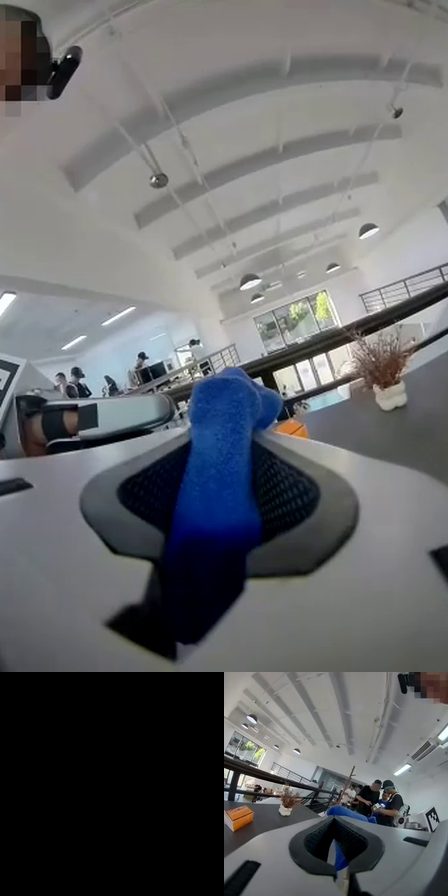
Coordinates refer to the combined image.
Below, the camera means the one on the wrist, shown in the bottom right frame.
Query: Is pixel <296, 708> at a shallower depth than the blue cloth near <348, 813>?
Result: no
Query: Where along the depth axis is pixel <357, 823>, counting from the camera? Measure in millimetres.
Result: 85 millimetres
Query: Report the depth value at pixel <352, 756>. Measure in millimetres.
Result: 4772 millimetres
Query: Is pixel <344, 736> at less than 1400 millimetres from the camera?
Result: no
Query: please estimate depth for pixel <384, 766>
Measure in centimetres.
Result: 423.9 centimetres
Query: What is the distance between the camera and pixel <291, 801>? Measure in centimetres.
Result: 59.9 centimetres
